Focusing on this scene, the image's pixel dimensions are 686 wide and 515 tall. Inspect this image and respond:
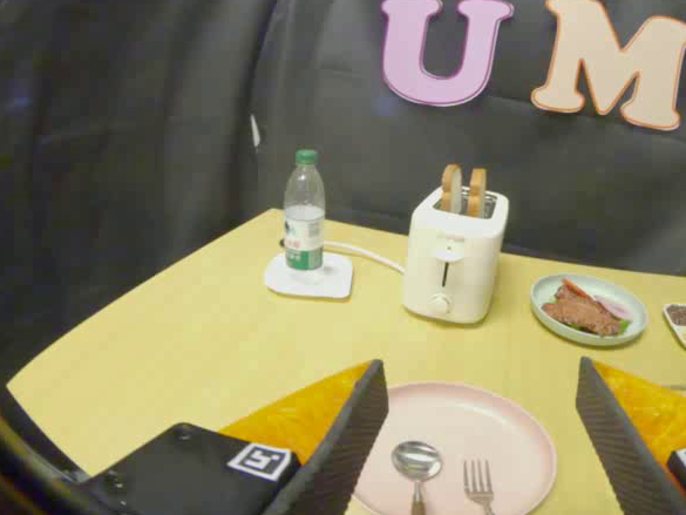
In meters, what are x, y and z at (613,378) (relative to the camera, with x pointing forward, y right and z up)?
(0.105, 0.089, -0.053)

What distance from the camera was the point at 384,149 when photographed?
85.9cm

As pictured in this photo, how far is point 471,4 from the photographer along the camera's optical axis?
627 mm

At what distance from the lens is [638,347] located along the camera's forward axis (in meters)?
0.435

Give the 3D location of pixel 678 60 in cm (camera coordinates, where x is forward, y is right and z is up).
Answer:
(46.6, 66.0, 48.2)

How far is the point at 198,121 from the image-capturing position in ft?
2.826

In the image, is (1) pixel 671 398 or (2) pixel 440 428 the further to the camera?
(2) pixel 440 428

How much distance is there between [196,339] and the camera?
0.483 metres

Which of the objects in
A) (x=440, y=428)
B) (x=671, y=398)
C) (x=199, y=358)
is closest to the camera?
(x=671, y=398)

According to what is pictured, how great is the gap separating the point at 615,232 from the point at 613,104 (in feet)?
1.113

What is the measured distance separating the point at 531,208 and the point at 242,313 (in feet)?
2.114

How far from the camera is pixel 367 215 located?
0.944 metres

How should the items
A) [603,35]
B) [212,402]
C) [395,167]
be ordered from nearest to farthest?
[212,402], [603,35], [395,167]

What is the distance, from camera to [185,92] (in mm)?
801

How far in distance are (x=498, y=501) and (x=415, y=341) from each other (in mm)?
270

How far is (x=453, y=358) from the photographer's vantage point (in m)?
0.461

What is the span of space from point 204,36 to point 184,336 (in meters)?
0.752

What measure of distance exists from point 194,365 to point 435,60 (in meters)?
0.794

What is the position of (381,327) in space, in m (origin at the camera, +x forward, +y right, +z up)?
(0.523, 0.049, -0.110)

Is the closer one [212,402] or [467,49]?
[212,402]

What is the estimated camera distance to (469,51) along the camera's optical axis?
679 millimetres

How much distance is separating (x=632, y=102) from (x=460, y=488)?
841 mm

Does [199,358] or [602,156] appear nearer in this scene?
[199,358]
